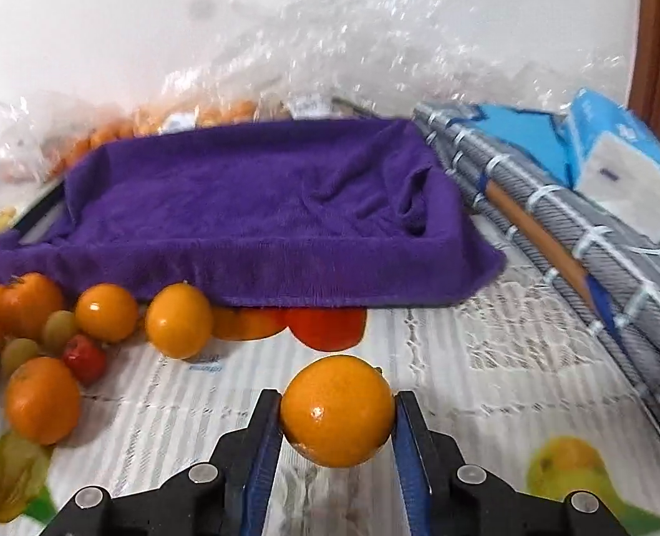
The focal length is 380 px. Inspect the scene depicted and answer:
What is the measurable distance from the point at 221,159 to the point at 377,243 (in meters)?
0.234

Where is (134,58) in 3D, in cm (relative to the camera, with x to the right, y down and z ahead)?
(-28.2, -31.1, 44.5)

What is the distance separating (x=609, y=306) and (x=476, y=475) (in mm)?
137

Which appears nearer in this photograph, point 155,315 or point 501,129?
point 155,315

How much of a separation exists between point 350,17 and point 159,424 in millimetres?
469

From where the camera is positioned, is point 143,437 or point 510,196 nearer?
point 143,437

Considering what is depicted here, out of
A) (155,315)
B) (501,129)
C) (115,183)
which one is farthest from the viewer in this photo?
(115,183)

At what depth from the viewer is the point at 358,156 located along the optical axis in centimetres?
30.6

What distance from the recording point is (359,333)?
18.1 cm

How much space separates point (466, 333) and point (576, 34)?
0.509 m

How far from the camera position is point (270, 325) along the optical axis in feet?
0.619

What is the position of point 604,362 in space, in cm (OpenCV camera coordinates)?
(14.0, 4.4, 15.4)

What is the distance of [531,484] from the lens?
114mm

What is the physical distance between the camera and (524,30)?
399mm

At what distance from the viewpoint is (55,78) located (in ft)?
1.483

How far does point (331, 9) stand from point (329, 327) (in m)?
0.417

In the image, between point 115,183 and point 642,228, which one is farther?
point 115,183

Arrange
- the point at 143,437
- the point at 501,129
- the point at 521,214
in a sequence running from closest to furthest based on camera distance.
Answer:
the point at 143,437 < the point at 521,214 < the point at 501,129

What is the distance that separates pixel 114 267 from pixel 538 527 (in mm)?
216

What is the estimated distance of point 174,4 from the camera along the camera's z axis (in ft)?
1.324

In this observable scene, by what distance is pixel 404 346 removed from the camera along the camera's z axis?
0.173 m

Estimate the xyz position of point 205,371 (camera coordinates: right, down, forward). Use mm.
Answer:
(-58, 47, 167)

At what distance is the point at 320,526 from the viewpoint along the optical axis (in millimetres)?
110
